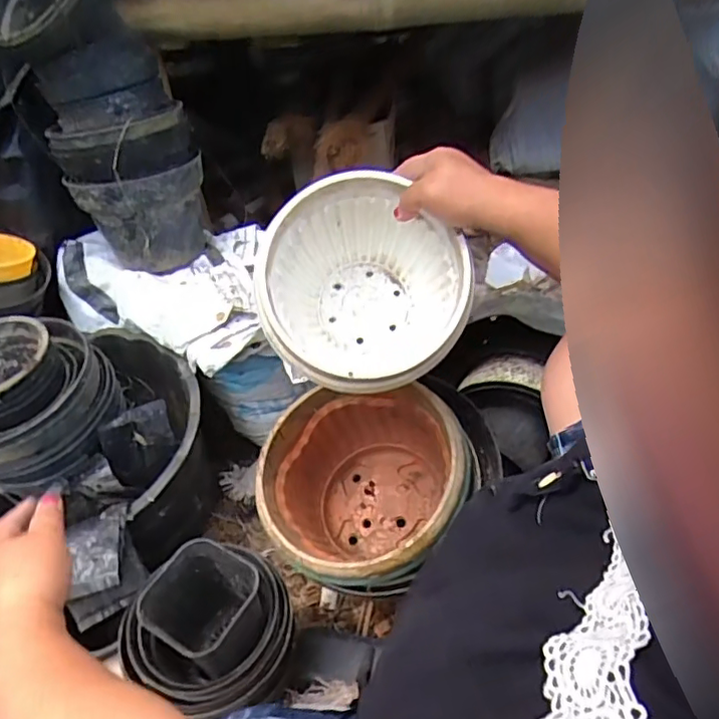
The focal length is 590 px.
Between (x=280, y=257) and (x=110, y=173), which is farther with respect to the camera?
(x=110, y=173)

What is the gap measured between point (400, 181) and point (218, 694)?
53.0 cm

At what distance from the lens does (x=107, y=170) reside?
74.2 centimetres

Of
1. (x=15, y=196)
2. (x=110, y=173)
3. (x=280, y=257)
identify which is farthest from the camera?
(x=15, y=196)

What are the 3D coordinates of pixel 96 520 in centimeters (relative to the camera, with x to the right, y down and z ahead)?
(-29.4, 18.1, 66.6)

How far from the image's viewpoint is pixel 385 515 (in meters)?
0.764

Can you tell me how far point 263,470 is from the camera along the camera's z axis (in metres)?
0.670

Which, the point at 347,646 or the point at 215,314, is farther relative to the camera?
the point at 215,314

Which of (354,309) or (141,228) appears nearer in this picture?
(354,309)

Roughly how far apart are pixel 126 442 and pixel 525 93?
1158mm

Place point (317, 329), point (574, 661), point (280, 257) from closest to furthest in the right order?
point (574, 661)
point (280, 257)
point (317, 329)

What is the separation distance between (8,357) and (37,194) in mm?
266

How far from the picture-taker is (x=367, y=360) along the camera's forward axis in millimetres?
674

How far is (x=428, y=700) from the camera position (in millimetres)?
254

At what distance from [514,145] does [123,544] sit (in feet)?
3.818

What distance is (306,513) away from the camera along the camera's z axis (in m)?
0.703

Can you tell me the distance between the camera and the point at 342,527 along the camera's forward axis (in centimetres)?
77.7

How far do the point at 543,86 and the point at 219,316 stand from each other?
995mm

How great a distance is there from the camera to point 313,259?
2.121 ft

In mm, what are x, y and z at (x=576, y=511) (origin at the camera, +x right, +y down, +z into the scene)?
(118, 83, 323)

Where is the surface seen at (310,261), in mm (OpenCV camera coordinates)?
(-53, -106, 645)

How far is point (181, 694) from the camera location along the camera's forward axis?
580 mm

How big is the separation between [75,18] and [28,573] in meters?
0.553
